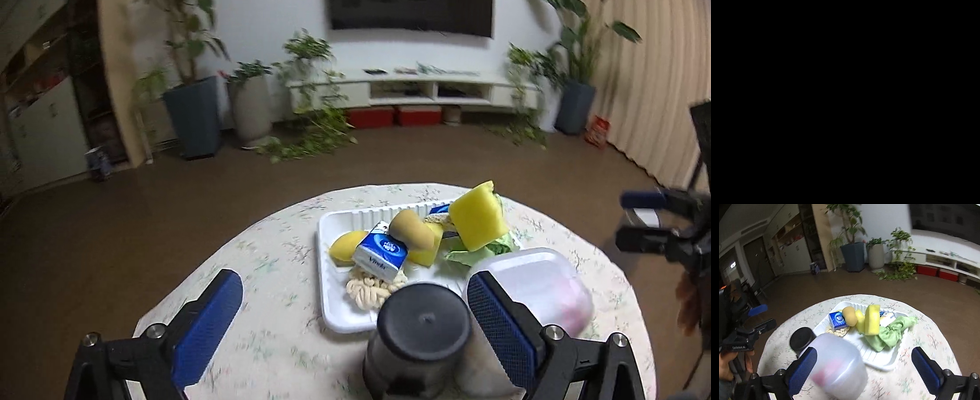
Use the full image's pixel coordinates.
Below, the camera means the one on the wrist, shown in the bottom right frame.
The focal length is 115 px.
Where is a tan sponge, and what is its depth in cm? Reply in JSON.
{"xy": [849, 315], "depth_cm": 31.9}
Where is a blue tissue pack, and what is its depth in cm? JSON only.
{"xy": [837, 320], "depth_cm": 33.3}
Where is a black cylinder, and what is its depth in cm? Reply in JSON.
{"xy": [802, 341], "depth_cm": 21.5}
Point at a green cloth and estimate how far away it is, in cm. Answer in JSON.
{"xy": [889, 333], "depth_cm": 28.7}
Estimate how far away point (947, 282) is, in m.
1.387
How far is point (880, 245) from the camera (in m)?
1.513
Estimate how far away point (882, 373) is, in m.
0.251
